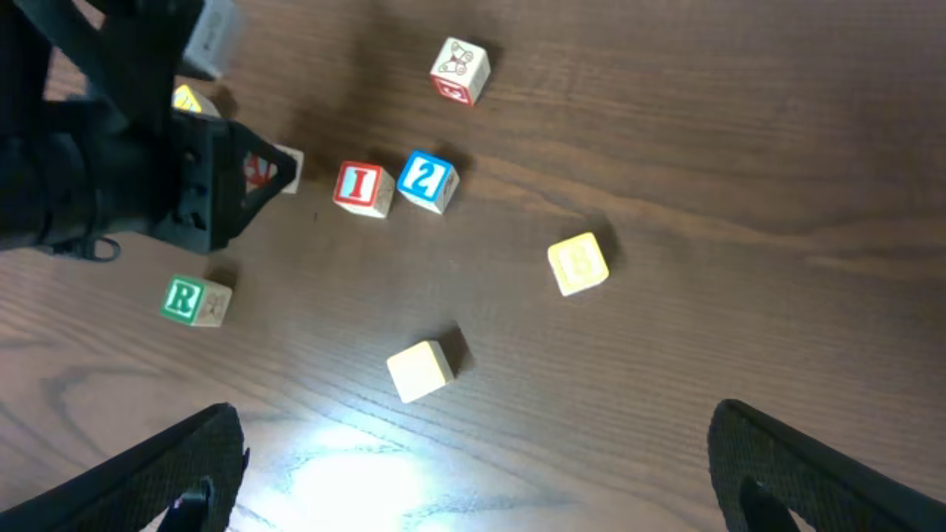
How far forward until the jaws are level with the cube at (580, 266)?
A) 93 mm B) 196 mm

B)

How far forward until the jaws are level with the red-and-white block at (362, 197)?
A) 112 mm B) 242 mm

B)

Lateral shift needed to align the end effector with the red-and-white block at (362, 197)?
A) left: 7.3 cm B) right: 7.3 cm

A)

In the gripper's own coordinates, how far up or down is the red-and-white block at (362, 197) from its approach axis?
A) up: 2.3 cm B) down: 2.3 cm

B)

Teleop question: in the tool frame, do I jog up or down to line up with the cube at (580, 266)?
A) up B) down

B)

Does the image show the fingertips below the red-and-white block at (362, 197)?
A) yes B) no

A)

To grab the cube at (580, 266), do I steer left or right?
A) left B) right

B)

